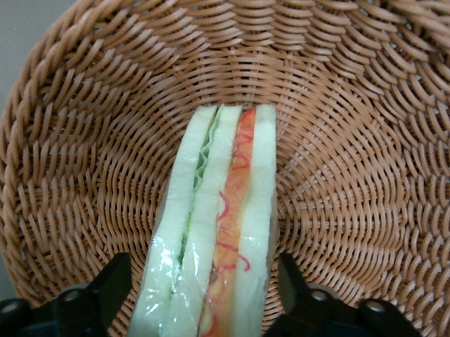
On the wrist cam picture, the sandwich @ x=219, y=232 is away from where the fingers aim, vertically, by 3 centimeters up.
